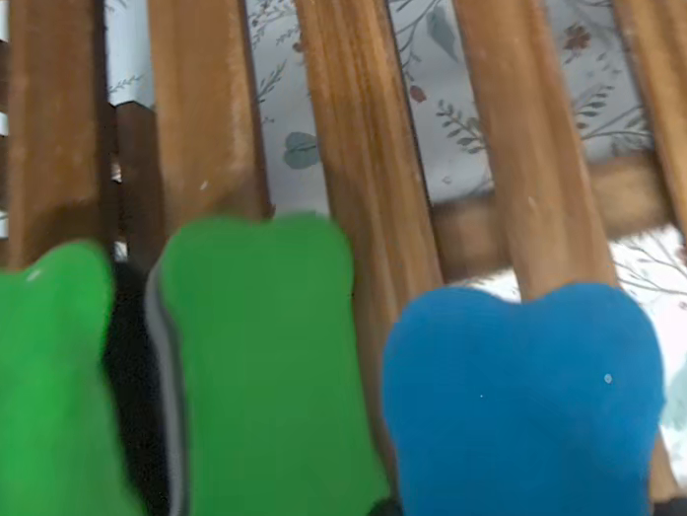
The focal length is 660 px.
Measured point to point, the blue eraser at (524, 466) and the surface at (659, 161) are 3.7 in apart.
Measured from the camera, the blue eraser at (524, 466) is 3.4 in away.
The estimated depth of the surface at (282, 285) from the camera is 6.0 in.
